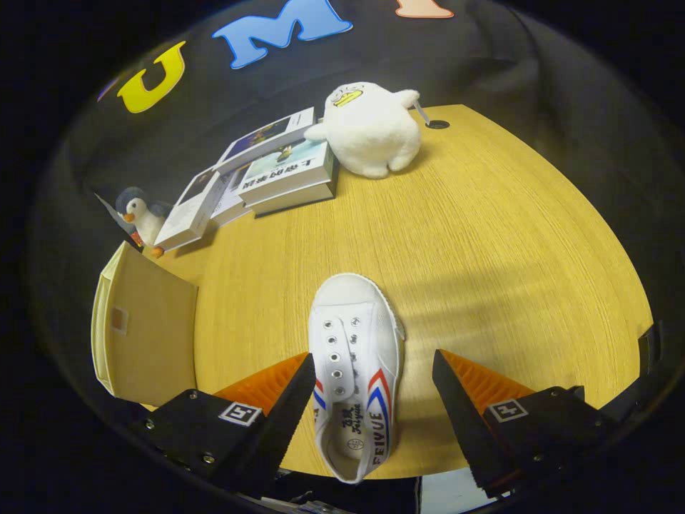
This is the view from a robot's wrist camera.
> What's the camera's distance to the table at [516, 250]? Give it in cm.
22.6cm
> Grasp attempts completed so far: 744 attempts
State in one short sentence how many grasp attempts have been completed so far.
So far, 744 grasp attempts have been completed.
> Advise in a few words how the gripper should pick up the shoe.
Grip both sides gently, without crushing it.
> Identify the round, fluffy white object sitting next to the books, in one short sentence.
It is a white plush toy with a yellow beak.
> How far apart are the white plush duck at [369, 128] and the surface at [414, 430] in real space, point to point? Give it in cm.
43.6cm
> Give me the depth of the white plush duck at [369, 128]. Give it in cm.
29.4cm
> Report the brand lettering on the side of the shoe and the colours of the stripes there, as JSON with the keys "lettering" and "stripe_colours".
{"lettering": "FEIYUE", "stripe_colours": ["red", "blue"]}
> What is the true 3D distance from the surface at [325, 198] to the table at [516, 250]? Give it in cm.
30.4cm
